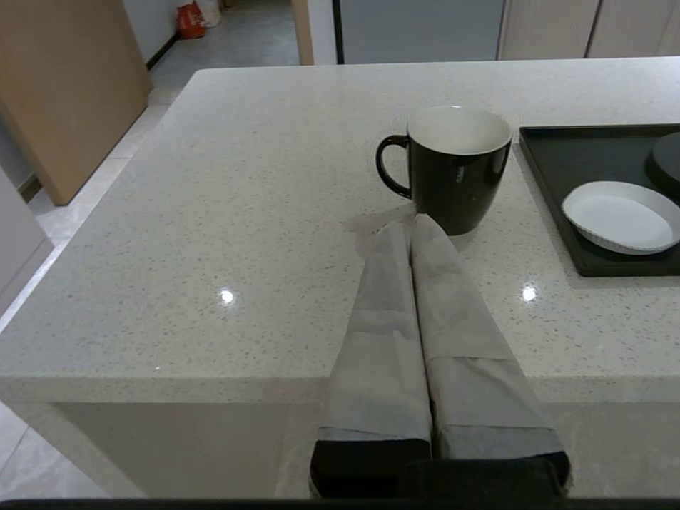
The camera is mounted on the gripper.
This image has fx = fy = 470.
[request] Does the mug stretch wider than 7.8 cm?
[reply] Yes
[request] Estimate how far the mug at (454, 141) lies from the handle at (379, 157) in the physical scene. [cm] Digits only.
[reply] 7.5
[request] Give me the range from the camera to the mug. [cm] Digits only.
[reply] 45.1
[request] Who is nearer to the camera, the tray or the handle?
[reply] handle
